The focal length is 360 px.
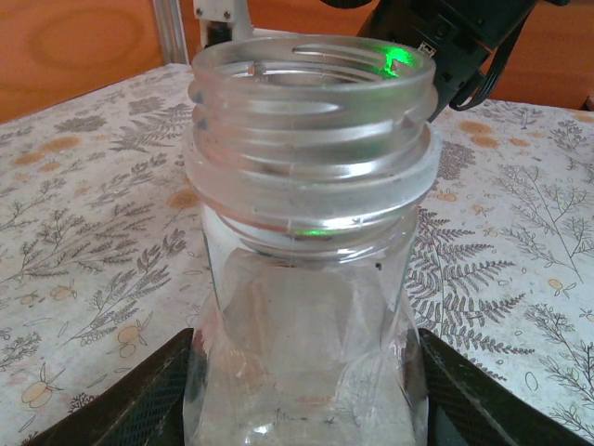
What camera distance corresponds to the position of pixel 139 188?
329mm

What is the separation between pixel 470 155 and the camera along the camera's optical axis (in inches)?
14.99

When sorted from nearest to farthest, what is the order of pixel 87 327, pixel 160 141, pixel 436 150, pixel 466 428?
pixel 466 428
pixel 87 327
pixel 436 150
pixel 160 141

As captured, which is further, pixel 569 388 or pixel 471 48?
pixel 569 388

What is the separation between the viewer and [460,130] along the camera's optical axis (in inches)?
17.05

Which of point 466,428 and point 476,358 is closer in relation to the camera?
point 466,428

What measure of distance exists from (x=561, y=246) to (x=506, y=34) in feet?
0.603

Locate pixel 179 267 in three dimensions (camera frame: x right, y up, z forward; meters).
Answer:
(-0.080, -0.031, 0.247)

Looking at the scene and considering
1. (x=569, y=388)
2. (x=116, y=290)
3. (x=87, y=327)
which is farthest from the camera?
(x=116, y=290)

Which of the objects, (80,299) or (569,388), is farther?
(80,299)

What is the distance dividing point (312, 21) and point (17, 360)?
1.981 ft

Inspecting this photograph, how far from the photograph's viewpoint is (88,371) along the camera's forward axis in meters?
0.184

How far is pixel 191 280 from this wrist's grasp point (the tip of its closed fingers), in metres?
0.158

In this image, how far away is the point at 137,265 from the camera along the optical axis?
0.812ft

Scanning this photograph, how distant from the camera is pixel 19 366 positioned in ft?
0.613

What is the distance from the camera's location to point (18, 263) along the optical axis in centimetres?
24.9

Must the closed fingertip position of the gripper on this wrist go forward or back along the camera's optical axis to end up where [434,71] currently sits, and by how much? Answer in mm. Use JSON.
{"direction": "forward", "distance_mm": 61}

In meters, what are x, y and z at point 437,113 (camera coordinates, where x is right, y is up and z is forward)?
(0.067, 0.052, 0.173)

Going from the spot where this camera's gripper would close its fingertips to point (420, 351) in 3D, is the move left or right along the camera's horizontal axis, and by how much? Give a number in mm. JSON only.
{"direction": "right", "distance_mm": 26}

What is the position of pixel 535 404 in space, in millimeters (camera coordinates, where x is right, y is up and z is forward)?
(113, -87, 170)

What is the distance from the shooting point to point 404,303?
0.220m

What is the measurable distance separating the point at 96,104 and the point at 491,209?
0.522m

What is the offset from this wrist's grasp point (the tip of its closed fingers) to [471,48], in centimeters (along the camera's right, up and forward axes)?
(7.0, 10.5, 5.4)

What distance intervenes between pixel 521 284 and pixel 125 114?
0.484 meters

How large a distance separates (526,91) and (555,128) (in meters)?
0.141

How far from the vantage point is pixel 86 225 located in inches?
11.21
